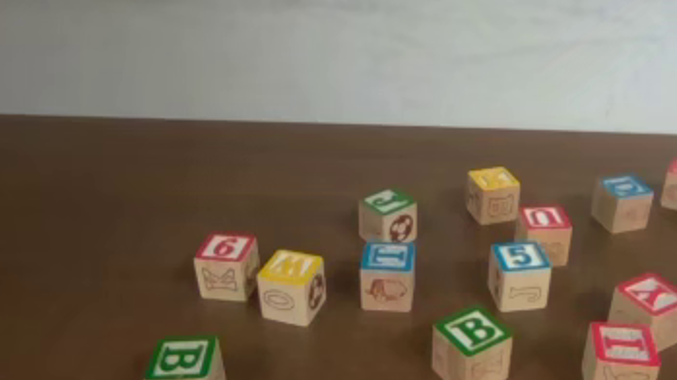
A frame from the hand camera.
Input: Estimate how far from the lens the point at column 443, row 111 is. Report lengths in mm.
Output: 605 millimeters.
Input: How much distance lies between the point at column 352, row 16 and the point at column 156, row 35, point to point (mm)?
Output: 188 millimeters.
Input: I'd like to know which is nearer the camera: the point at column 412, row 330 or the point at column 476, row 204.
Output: The point at column 412, row 330.
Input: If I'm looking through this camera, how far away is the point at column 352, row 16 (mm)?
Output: 577 millimeters.
